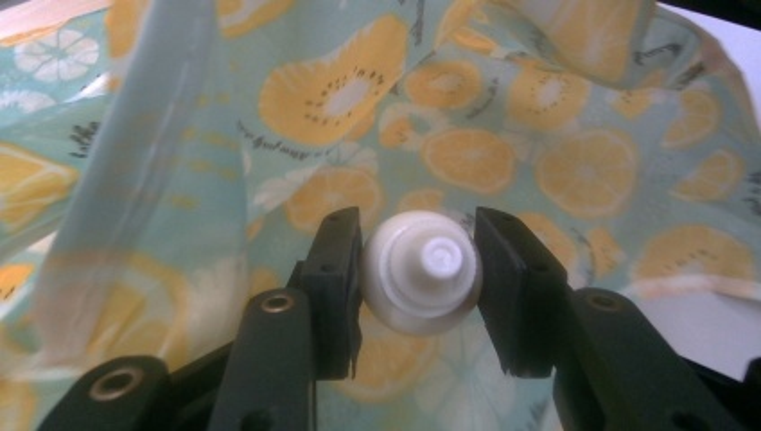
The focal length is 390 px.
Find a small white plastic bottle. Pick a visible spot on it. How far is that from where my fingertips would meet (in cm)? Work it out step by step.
Where the fingertips would meet: pixel (413, 241), depth: about 11.4 cm
Small white plastic bottle: pixel (422, 272), depth: about 8.2 cm
Forward = object depth - fingertip depth = 8.2 - 11.4 = -3.2 cm
Right of the fingertips: about -0.1 cm
Down from the fingertips: about 0.4 cm
Straight-line distance = sqrt(forward^2 + right^2 + down^2) = sqrt((-3.2)^2 + (-0.1)^2 + 0.4^2) = 3.2 cm
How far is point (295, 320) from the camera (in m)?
0.06
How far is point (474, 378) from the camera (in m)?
0.15
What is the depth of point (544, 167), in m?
0.20
